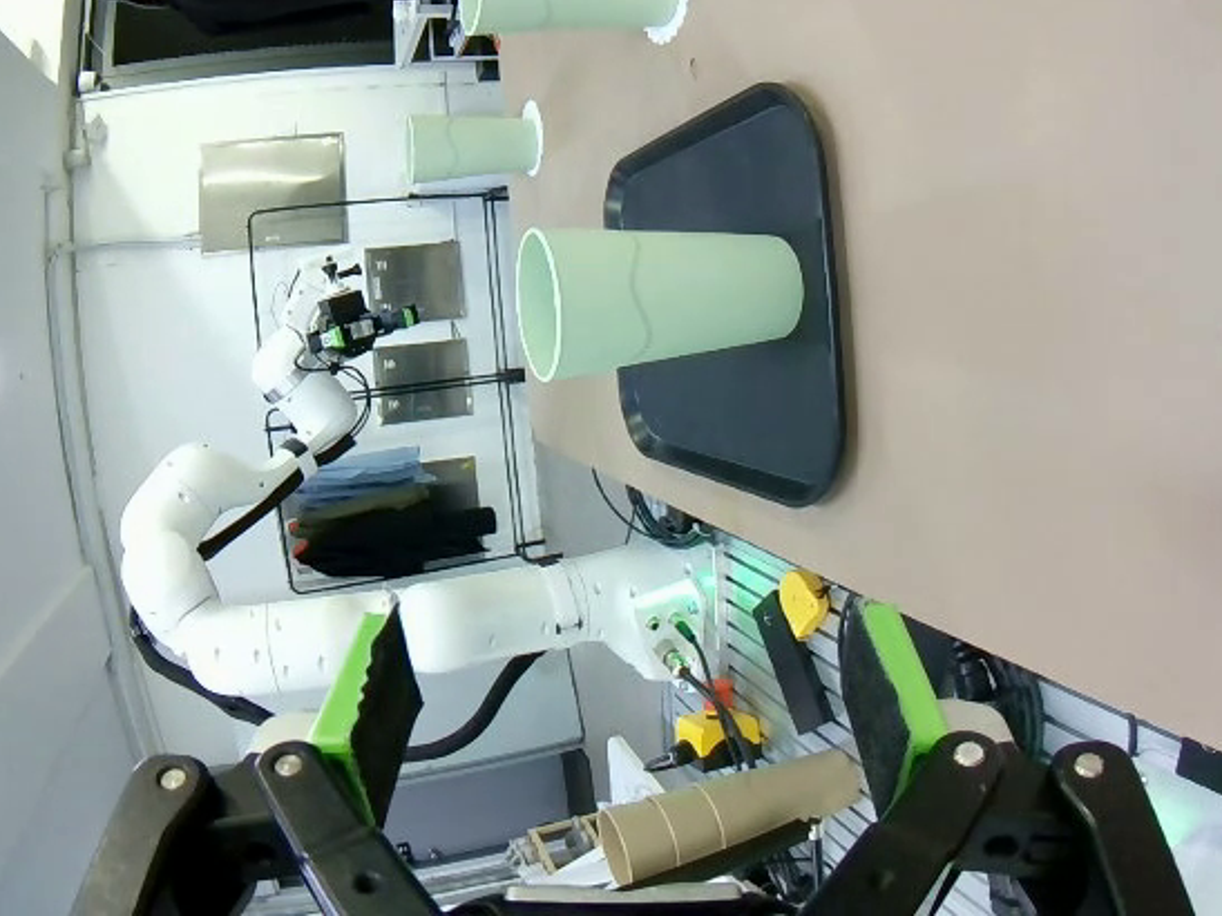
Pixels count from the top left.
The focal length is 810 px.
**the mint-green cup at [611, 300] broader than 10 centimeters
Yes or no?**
no

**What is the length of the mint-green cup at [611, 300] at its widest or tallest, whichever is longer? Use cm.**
17.2

